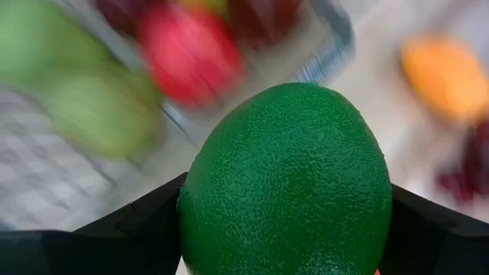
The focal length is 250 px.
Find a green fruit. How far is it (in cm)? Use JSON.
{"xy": [286, 183], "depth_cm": 6.5}
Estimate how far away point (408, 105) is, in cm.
28.8
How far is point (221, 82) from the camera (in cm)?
19.7
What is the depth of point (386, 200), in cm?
7.1
